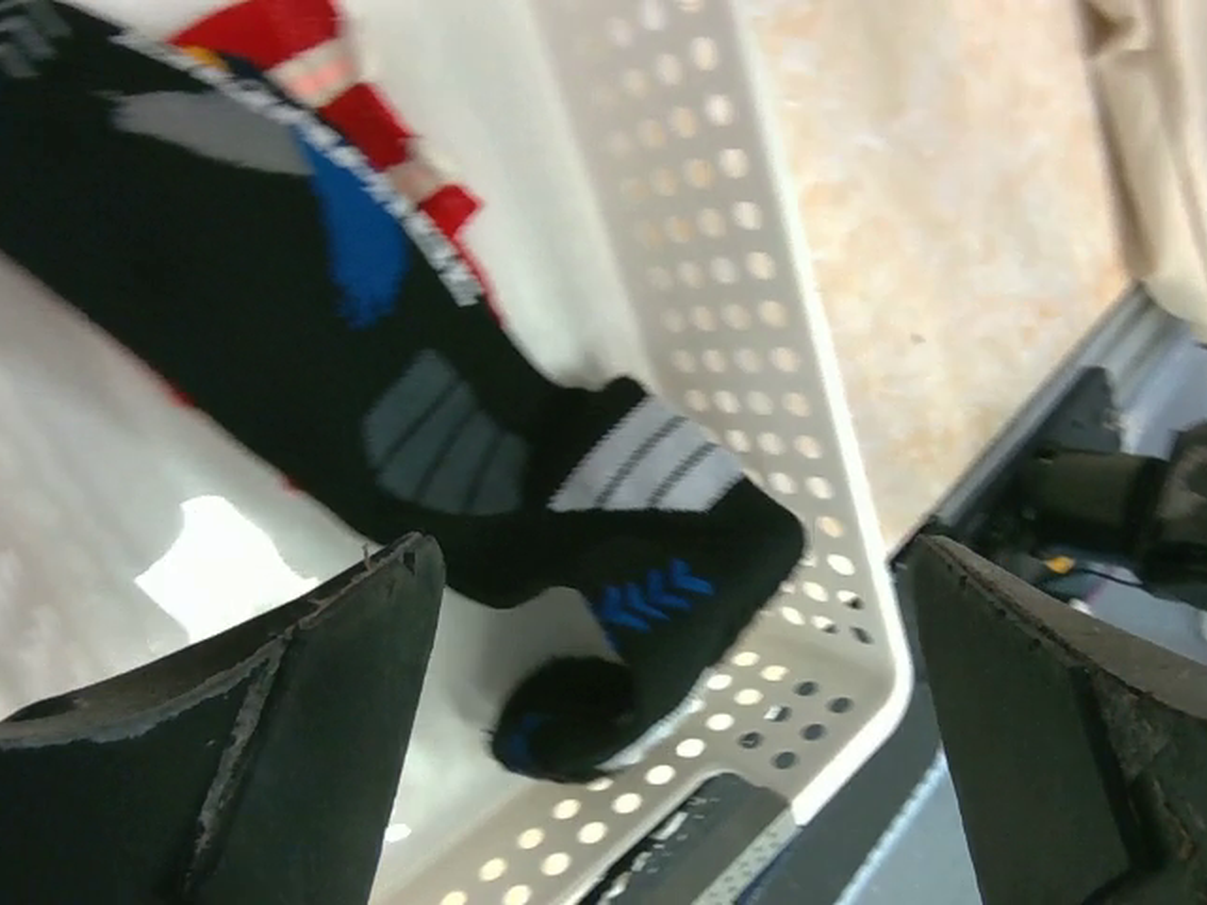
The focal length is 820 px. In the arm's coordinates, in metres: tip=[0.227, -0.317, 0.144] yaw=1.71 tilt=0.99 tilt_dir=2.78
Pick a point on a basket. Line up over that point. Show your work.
Basket: at (749, 283)
Where the gripper would land: (458, 505)
Offset right in the image: about 0.077 m
Offset up in the image: about 0.066 m
Image right, in the arm's axes = (cos(yaw), sin(yaw)) = (cos(1.71), sin(1.71)) = (-0.139, 0.990)
Image up, in the arm's axes = (-sin(yaw), cos(yaw)) = (-0.990, -0.139)
Move = offset right * image right + offset up * image up = 0.077 * (-0.139, 0.990) + 0.066 * (-0.990, -0.139) = (-0.076, 0.067) m
Target = tip + move = (0.227, -0.317) + (-0.076, 0.067) = (0.151, -0.250) m
Length of the move = sqrt((-0.076)^2 + 0.067^2) = 0.101 m
Lined up before the move (within 0.02 m)? 0.101 >= 0.02, so no
